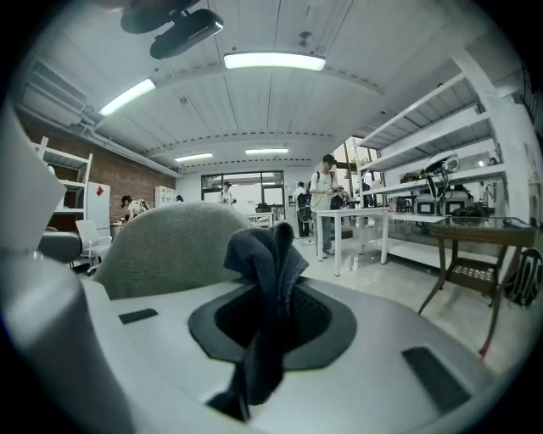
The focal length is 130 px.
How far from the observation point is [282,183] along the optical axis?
16.244ft

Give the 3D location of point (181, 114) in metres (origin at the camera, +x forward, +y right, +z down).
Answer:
(1.898, -1.955, -2.050)

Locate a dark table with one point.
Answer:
[475,226]

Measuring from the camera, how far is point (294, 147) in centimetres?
391.7

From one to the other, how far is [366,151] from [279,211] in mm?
5655

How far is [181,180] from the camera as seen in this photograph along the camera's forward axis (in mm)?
4237

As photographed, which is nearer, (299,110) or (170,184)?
(299,110)

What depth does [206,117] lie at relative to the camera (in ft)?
7.17

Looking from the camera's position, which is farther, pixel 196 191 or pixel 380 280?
pixel 196 191

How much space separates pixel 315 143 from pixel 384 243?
11.469 feet

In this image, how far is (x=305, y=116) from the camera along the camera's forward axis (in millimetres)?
2459

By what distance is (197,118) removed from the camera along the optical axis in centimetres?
213.3

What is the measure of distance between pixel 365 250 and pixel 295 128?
321.4 centimetres

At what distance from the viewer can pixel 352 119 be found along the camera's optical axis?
2395 millimetres

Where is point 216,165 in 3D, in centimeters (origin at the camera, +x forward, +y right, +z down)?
(446.0, -223.0, -182.1)

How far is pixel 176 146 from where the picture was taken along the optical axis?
286.1cm

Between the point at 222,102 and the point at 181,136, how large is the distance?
1.65 metres

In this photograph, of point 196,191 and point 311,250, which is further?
point 196,191
